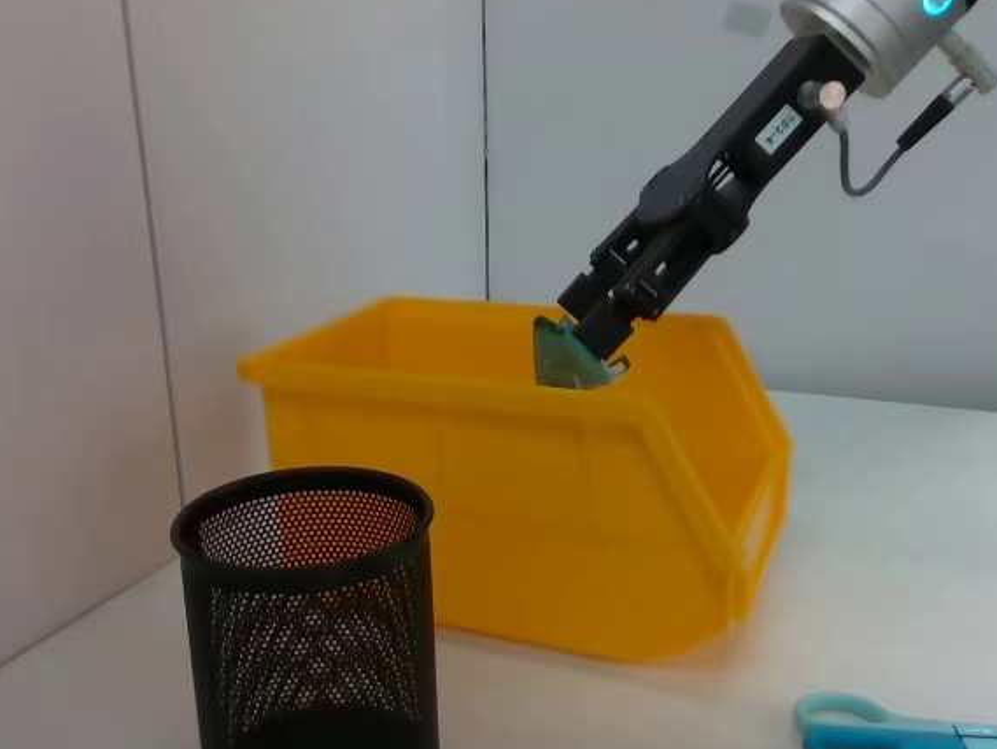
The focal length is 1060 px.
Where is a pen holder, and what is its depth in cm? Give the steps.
Position in the image: (305, 648)
Edge pixels: (190, 648), (434, 643)
Size in pixels = sqrt((434 - 190)**2 + (648 - 643)**2) = 244 px
Real size ~ 7.7 cm
Depth = focal length * real size / size in pixels = 1060 * 7.7 / 244 = 33.5 cm
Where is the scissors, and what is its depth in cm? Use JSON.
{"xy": [906, 737], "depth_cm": 37.3}
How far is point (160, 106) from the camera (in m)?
0.49
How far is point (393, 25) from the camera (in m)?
0.69
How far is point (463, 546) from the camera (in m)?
0.45
